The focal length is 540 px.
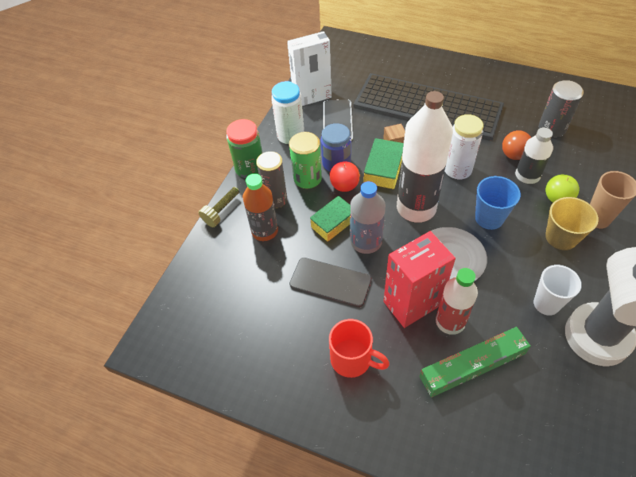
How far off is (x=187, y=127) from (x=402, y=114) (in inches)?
53.34

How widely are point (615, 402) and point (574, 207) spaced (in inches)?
15.41

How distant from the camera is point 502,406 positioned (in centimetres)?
95.1

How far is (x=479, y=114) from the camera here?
1347 millimetres

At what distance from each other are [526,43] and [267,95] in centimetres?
137.3

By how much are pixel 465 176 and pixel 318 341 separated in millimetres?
518

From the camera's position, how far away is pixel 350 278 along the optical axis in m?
1.104

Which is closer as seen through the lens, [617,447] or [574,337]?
[617,447]

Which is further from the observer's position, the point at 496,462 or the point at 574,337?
the point at 574,337

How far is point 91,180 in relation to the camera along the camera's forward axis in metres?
2.282

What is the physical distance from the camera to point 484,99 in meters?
1.377

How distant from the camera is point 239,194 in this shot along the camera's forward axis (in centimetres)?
125.6

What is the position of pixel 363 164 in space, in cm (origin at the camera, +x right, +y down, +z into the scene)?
(10.9, -17.5, 129.1)

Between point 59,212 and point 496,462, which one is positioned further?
point 59,212

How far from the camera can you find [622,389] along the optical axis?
95.8 cm

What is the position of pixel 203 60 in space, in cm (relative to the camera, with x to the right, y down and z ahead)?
(-57.0, -89.2, 271.7)

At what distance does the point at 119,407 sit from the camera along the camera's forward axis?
5.642ft
